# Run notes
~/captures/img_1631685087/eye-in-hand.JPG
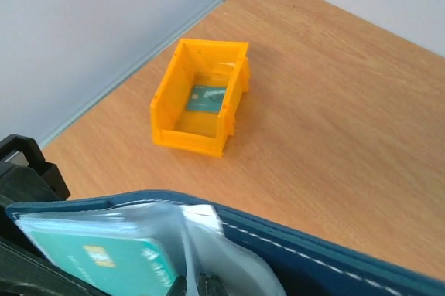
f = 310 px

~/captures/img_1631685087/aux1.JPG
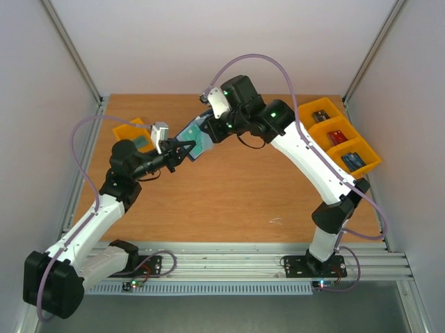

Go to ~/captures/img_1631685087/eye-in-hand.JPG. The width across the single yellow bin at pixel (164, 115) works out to 5.2 inches.
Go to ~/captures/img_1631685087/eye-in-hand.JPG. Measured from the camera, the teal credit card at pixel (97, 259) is 4.0 inches away.
